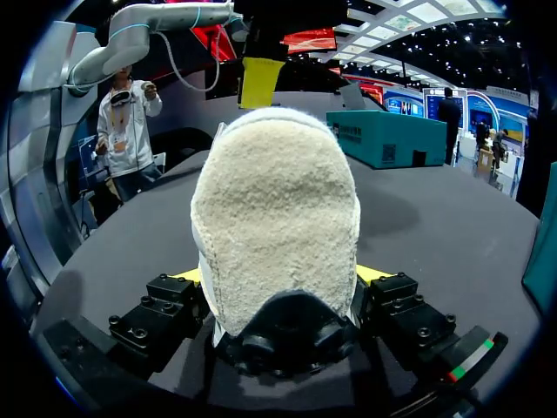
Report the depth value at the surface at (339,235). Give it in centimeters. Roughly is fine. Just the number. 5
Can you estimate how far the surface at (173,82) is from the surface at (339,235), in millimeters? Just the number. 3141
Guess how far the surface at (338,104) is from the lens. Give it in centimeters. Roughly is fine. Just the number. 243
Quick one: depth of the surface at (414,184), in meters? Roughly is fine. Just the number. 0.30
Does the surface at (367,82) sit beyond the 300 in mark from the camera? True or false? false
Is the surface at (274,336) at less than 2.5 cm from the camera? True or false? false
